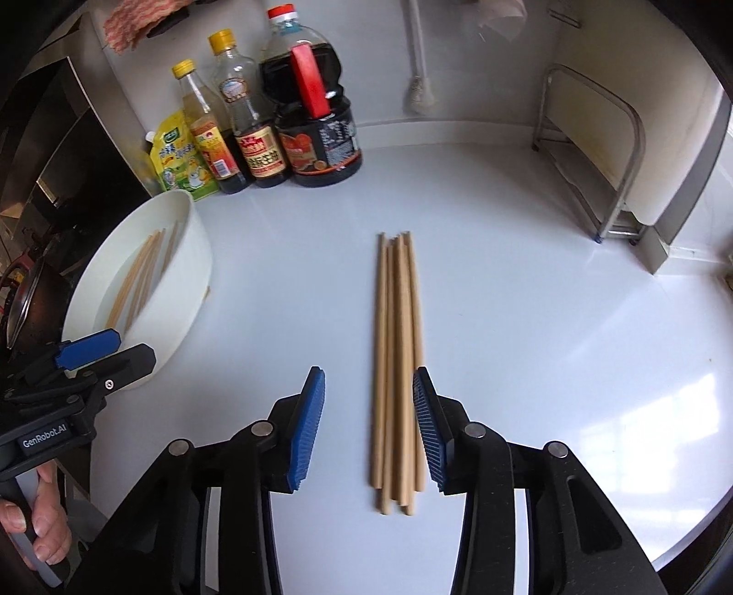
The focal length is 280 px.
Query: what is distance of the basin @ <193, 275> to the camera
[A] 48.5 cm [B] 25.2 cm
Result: [B] 25.2 cm
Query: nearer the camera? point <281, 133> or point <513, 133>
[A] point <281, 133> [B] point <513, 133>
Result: [A] point <281, 133>
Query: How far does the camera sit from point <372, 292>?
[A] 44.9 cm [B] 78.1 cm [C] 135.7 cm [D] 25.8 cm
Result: [D] 25.8 cm
